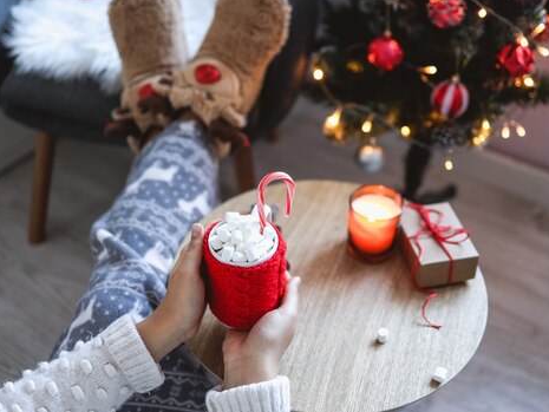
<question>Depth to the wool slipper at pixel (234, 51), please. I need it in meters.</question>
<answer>1.626 meters</answer>
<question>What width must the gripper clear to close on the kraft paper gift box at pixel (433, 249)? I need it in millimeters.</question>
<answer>85 millimeters</answer>
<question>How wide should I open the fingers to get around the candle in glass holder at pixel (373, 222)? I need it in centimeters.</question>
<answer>6.5 centimeters</answer>
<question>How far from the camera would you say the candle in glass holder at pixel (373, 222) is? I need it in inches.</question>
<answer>54.1 inches</answer>
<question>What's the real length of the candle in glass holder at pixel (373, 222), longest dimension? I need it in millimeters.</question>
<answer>103 millimeters</answer>
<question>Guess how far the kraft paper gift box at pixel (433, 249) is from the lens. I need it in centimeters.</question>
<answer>137.1 centimeters</answer>
